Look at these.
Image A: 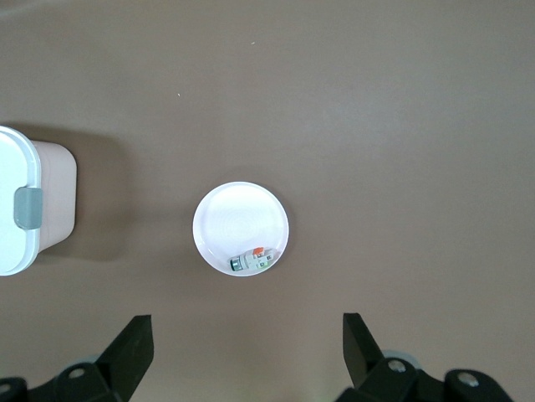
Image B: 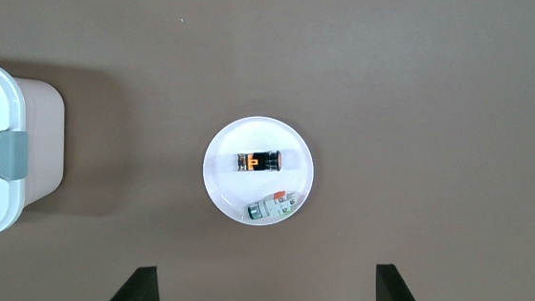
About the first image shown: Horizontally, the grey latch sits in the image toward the left.
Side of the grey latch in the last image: left.
